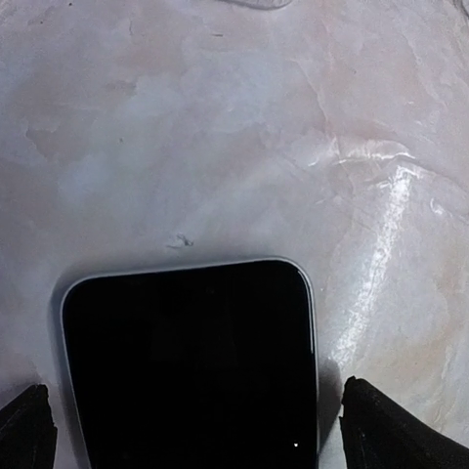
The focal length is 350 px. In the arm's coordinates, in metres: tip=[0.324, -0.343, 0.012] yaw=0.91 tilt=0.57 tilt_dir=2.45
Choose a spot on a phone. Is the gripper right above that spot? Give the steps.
Phone: at (192, 361)
Going straight down, the gripper lands at: (196, 405)
Gap right in the picture ≈ 0.000 m
Gap up in the picture ≈ 0.015 m
Picture right, in the arm's axes = (cos(yaw), sin(yaw)) = (cos(0.91), sin(0.91)) = (0.614, 0.790)
Picture up, in the arm's axes = (-sin(yaw), cos(yaw)) = (-0.790, 0.614)
Move = gap right · picture right + gap up · picture up = 0.000 · (0.614, 0.790) + 0.015 · (-0.790, 0.614) = (-0.012, 0.009) m
Target = tip + move = (0.324, -0.343) + (-0.012, 0.009) = (0.312, -0.334) m
Distance to move = √((-0.012)² + 0.009²) = 0.015 m
Lined up (within 0.02 m)? 0.015 < 0.02, so yes
